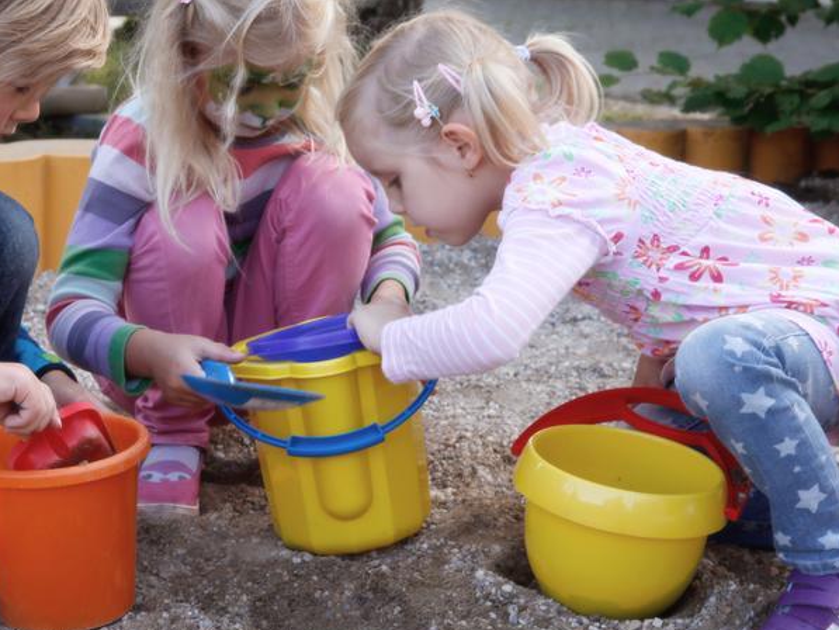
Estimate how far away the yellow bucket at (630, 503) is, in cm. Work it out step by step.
Edge pixels: (515, 490), (747, 490)
True span ≈ 27.0 cm
Span in pixels = 747 - 515 = 232 px
Focal length ≈ 1400 px
Distance from the camera = focal length · true span / span in pixels = 1400 · 27.0 / 232 = 162.9 cm
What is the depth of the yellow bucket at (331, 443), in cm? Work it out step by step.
Edge pixels: (327, 317), (327, 555)
True span ≈ 30.8 cm
Span in pixels = 555 - 317 = 238 px
Distance from the camera = focal length · true span / span in pixels = 1400 · 30.8 / 238 = 181.2 cm
